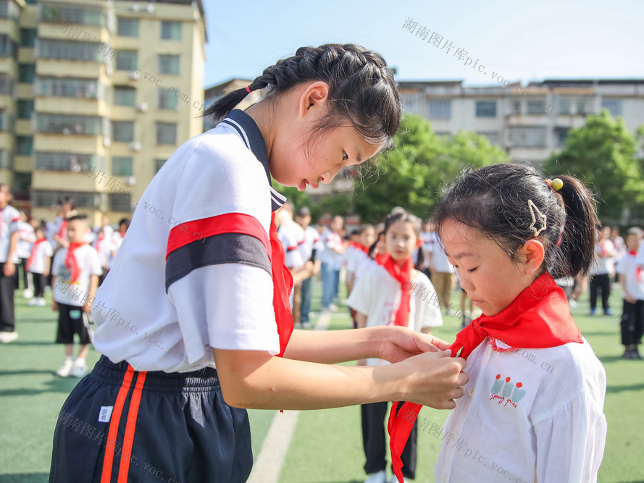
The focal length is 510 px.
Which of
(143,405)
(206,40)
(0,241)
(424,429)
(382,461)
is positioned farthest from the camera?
(206,40)

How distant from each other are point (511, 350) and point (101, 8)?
37.8 meters

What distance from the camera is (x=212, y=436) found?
1325 mm

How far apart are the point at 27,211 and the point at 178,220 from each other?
1459 inches

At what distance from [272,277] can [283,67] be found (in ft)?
2.22

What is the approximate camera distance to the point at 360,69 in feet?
4.57

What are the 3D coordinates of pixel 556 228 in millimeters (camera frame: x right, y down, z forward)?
(774, -43, 1673)

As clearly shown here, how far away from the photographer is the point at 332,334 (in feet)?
5.81

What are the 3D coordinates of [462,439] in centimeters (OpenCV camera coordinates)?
(47, 66, 169)

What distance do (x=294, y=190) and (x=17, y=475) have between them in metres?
43.8

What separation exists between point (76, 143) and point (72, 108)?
223cm

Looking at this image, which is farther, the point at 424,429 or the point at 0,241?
the point at 0,241

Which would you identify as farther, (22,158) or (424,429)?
(22,158)

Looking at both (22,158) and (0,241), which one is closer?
(0,241)

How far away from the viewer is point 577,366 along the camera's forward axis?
149cm

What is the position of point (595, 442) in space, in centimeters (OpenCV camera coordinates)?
(82, 60, 151)

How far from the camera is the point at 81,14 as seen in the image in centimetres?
3280

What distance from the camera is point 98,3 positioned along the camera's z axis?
32.7m

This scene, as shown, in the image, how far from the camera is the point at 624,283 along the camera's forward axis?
7546mm

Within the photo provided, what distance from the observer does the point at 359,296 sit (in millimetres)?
4013

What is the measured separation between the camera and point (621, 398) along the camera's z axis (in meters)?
5.20

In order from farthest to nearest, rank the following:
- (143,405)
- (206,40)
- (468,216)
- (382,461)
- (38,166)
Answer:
(206,40), (38,166), (382,461), (468,216), (143,405)

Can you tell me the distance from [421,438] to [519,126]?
141ft
